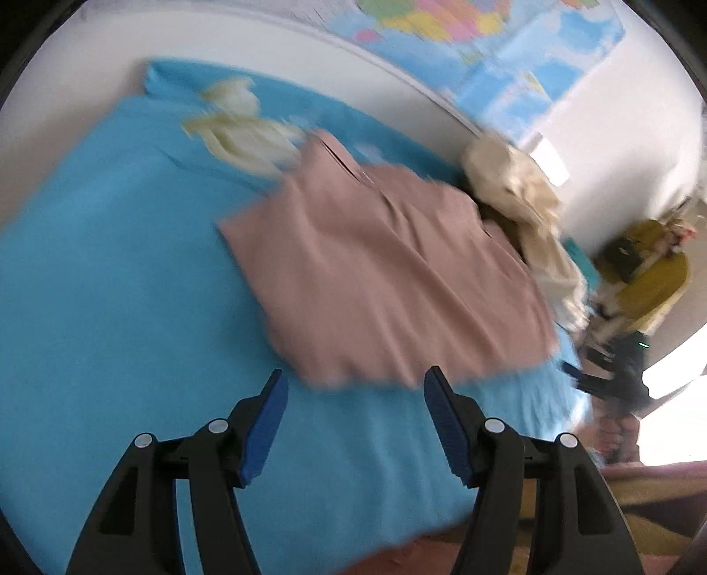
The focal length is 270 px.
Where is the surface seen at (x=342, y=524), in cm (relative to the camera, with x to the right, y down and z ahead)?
(-0.5, 11.4, 11.1)

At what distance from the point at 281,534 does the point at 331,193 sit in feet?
0.75

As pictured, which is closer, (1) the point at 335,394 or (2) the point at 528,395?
(1) the point at 335,394

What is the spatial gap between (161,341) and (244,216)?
112mm

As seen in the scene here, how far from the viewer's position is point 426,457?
0.16m

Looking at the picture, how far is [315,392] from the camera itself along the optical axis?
0.487ft

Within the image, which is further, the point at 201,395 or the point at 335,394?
the point at 335,394

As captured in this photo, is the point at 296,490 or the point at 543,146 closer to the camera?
the point at 296,490

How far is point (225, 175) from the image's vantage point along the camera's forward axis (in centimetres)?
19.9

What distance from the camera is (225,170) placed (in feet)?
0.67

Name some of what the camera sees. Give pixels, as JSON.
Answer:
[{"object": "blue bed", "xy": [111, 288]}]

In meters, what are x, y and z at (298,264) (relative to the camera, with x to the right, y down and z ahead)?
(-0.032, -0.025, 0.162)

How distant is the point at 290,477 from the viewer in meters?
0.12

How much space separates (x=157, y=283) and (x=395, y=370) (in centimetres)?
15.0

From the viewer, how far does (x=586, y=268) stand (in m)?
0.73

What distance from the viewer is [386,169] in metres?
0.29

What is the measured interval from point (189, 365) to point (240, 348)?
3.0cm

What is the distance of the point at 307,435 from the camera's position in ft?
0.43
